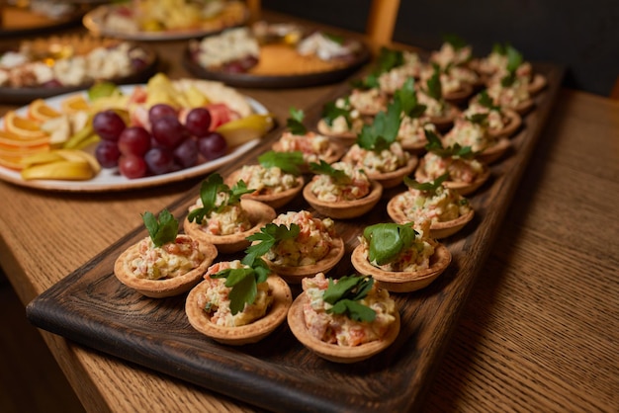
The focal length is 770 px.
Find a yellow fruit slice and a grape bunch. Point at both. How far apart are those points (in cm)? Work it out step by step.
Yellow fruit slice: pixel (59, 171), depth ~ 63.6 cm
Grape bunch: pixel (156, 141), depth ~ 66.1 cm
Difference in the image plane ~ 8.0 cm
Depth difference = 66.1 - 63.6 = 2.5 cm
Distance = sqrt(difference in the image plane**2 + depth difference**2) = sqrt(8.0**2 + 2.5**2) = 8.4 cm
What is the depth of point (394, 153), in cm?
62.7
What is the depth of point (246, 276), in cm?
47.8
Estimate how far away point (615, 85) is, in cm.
86.5
